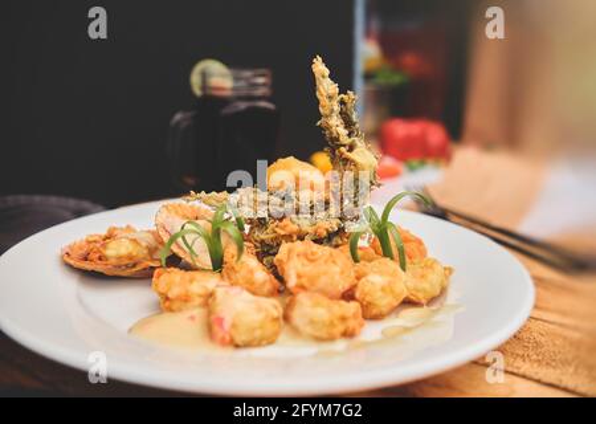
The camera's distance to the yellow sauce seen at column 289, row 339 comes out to 0.526 m.
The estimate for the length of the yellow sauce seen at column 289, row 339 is 0.164 m.
